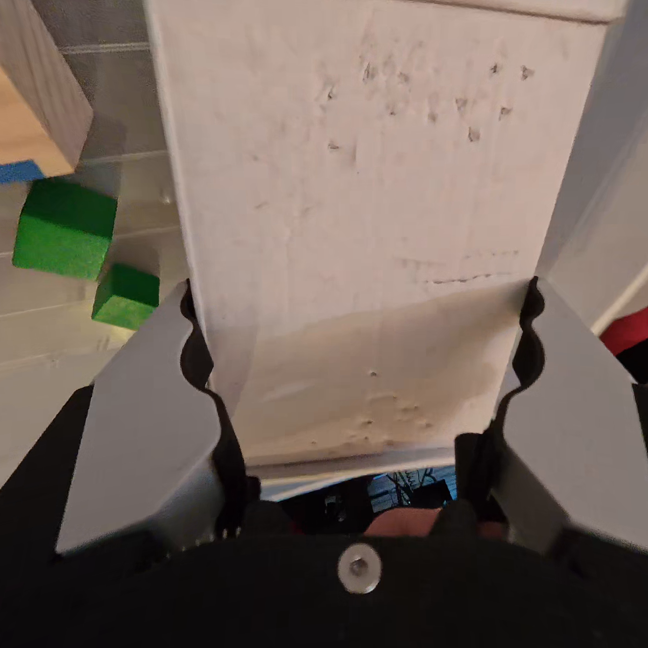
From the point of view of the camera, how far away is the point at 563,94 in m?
0.089

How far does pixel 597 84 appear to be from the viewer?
0.519 feet

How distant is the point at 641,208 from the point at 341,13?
95 mm

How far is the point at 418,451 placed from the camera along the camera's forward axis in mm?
150

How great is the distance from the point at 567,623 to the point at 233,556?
1.66 inches

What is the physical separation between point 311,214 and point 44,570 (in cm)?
8.3

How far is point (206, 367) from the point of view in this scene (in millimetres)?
107

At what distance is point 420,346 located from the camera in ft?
0.408

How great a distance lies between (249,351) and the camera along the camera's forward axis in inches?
4.71

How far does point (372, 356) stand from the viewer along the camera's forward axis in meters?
0.125

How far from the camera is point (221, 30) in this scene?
78mm

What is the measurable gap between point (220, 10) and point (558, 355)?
4.19 inches

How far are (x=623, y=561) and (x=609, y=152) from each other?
22.4cm

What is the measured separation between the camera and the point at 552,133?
0.093m

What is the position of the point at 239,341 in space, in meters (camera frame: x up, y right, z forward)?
(-0.005, -0.024, 0.117)

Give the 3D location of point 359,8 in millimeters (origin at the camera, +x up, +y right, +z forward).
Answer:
(68, 8, 77)

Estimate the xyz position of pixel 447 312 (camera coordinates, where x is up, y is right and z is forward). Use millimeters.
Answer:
(4, 41, 118)
